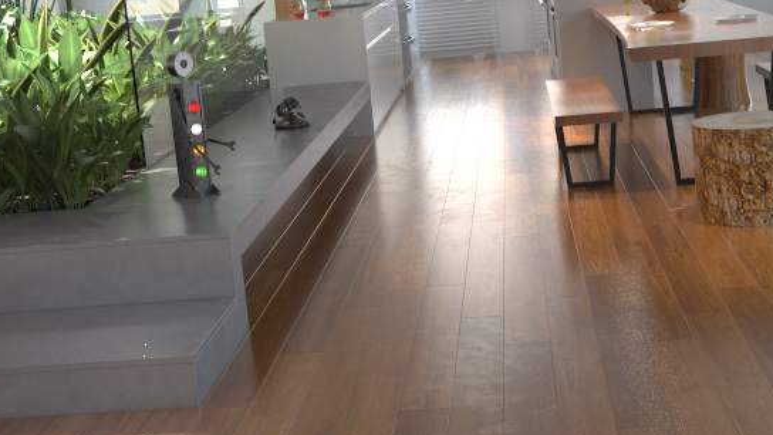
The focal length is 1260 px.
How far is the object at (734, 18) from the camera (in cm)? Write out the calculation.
Opposite edges: (715, 20), (758, 17)
True size ≈ 21.9 cm
Size in the image = √((758 − 715)² + (20 − 17)²) = 43 px
Depth = focal length × true size ÷ size in the image = 1260 × 21.9 ÷ 43 = 641.7 cm
